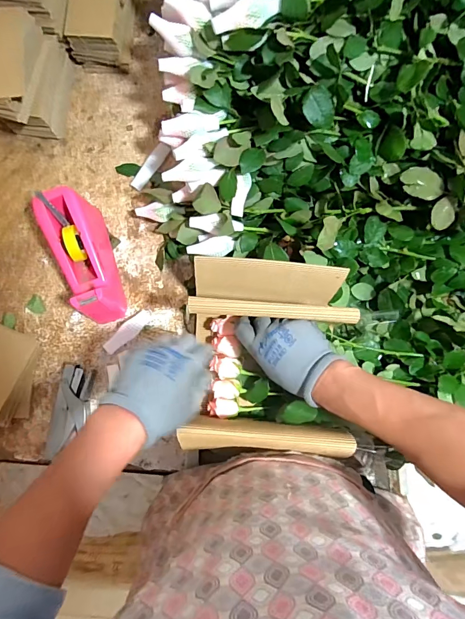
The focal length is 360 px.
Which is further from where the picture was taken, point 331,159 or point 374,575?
point 331,159

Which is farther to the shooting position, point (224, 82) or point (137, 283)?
point (137, 283)

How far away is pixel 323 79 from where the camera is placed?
1.566 ft

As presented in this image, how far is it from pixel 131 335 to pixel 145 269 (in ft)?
0.384

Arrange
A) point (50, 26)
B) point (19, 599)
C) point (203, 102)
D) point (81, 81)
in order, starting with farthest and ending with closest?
1. point (81, 81)
2. point (50, 26)
3. point (203, 102)
4. point (19, 599)

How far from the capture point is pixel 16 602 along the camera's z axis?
0.907 feet

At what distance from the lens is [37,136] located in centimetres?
63.4

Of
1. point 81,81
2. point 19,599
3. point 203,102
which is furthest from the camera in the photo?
point 81,81

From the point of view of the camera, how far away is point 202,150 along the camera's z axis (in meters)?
0.502

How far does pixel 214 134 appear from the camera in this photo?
1.659 ft

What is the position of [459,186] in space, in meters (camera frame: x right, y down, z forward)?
(0.308, -0.167, 0.506)

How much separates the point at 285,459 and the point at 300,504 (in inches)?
4.02

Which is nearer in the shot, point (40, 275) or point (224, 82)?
point (224, 82)

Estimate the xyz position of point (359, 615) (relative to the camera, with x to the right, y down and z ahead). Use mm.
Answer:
(70, 169, 203)

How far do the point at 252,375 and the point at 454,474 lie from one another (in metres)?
0.265

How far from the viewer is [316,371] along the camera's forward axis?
0.435m

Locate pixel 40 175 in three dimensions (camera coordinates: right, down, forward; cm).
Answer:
(-34.1, -23.8, 62.8)

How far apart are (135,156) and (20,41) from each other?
8.60 inches

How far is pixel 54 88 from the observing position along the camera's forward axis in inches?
23.48

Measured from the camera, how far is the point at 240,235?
0.571 m

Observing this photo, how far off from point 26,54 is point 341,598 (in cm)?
72.8

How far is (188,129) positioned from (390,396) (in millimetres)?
436

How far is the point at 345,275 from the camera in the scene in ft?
1.643
